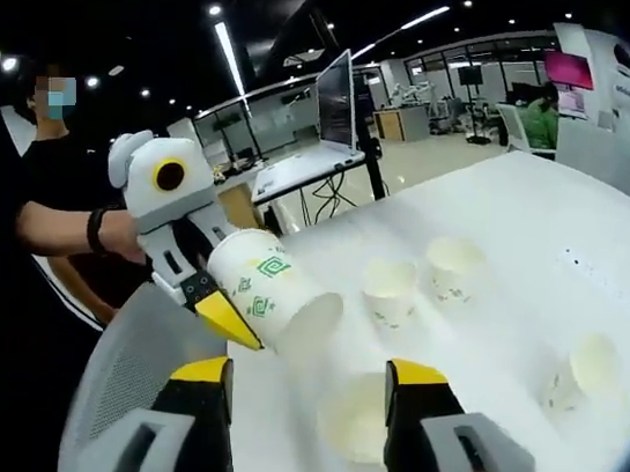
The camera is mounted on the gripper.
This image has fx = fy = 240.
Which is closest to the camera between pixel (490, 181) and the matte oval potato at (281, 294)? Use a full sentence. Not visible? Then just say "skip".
skip

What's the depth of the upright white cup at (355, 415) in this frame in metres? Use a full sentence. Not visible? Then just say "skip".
The depth of the upright white cup at (355, 415) is 0.206 m.

